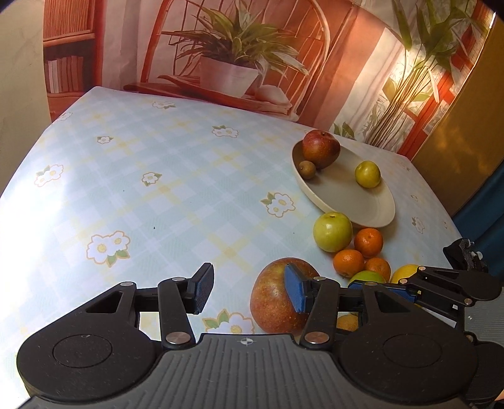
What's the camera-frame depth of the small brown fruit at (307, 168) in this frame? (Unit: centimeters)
approximately 33.1cm
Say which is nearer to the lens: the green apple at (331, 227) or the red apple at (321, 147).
the green apple
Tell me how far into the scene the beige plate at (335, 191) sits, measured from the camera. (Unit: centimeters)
approximately 35.0cm
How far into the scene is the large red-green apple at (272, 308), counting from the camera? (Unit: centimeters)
approximately 14.3cm
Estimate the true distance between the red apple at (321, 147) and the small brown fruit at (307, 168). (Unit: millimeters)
approximately 39mm
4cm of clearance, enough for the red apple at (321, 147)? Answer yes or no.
no
